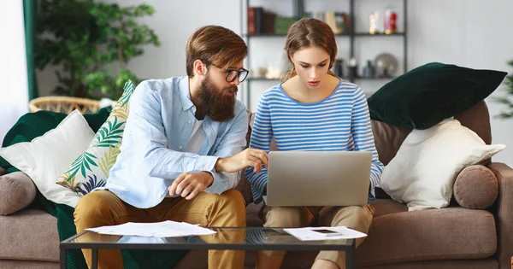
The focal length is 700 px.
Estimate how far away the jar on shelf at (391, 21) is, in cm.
650.4
